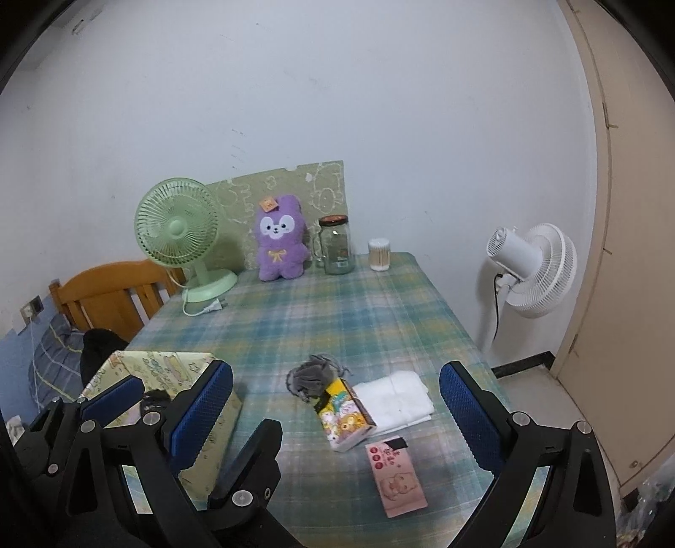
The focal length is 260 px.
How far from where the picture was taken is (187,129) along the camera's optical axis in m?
0.55

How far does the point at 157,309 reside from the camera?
2.591 ft

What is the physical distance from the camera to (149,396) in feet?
0.79

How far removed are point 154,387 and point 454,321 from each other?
0.50 metres

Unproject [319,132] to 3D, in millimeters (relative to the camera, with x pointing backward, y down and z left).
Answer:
(-595, -417, 43)

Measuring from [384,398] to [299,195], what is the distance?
573mm

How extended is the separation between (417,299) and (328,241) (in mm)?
249

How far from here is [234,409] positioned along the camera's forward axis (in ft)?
0.95

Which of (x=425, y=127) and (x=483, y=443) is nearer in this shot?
(x=483, y=443)

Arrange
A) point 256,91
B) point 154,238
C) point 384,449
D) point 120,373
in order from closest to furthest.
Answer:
point 384,449 → point 120,373 → point 154,238 → point 256,91

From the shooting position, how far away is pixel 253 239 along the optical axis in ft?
2.39

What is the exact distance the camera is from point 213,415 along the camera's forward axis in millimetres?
86

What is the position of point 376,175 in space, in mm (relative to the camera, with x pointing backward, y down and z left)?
(-652, -312, -113)

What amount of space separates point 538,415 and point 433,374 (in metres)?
1.06

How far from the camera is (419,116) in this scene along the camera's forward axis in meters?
0.57

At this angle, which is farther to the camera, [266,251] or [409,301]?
[266,251]

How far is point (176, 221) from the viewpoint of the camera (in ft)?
1.58

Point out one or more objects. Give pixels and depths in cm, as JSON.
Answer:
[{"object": "snack packet", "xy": [344, 415], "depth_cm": 25.0}, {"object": "grey cloth", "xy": [311, 377], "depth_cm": 30.1}, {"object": "folded white towel", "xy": [395, 401], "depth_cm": 27.5}, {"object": "tabletop", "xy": [338, 312], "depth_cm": 50.2}]
